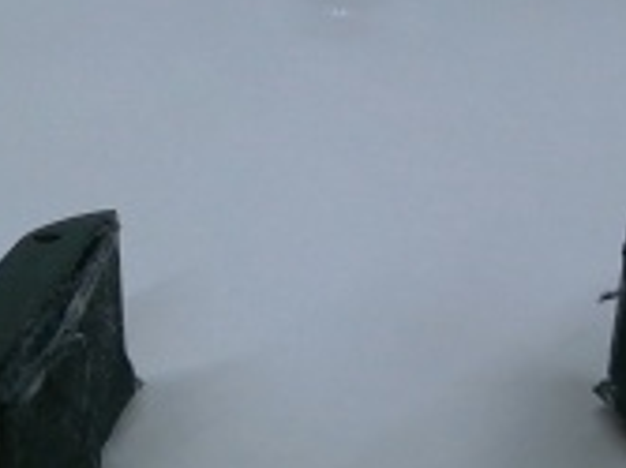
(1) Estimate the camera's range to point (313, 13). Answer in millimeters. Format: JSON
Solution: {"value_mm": 205}
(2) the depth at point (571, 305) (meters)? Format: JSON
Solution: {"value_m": 0.105}
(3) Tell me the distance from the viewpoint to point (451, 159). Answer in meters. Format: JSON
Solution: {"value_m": 0.153}
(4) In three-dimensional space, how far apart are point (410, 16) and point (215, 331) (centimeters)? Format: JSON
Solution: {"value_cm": 13.1}
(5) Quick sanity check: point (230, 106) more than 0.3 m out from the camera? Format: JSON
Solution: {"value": false}
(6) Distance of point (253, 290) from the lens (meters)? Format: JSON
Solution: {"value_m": 0.107}
